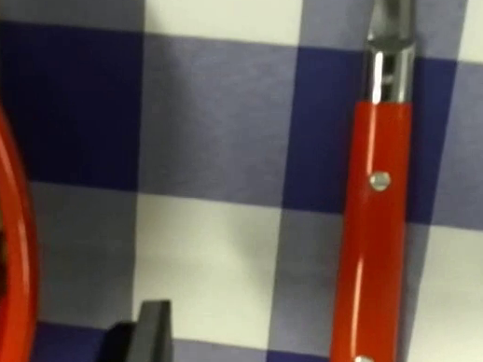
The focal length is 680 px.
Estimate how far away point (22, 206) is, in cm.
15.2
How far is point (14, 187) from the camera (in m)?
0.150
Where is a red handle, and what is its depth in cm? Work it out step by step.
Position in the image: (365, 295)
Edges: (341, 253), (403, 258)
Size in pixels = √((403 − 341)² + (258 − 253)²) = 62 px
Actual size ≈ 1.6 cm
Depth = focal length × actual size ÷ size in pixels = 680 × 1.6 ÷ 62 = 17.5 cm
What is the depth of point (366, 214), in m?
0.180
